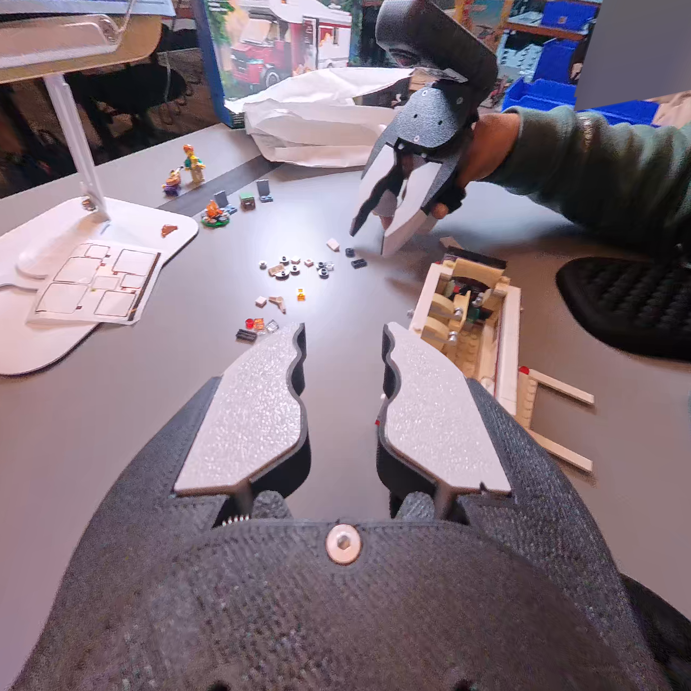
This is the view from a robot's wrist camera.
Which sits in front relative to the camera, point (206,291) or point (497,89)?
point (206,291)
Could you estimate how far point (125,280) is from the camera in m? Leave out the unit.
0.268
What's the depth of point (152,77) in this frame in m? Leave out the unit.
1.584
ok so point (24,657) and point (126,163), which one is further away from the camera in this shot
point (126,163)
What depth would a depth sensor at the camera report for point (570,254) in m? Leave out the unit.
0.356
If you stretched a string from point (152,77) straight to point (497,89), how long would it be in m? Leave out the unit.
1.840
